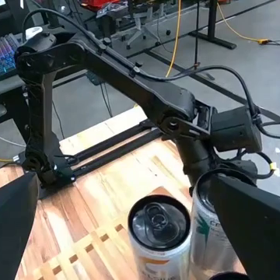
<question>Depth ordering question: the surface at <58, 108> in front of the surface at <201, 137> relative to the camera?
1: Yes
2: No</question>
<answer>2: No</answer>
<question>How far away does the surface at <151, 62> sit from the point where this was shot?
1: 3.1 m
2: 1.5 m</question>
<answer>1: 3.1 m</answer>
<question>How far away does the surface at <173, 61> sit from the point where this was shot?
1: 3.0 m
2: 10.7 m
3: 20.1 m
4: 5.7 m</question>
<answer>1: 3.0 m</answer>
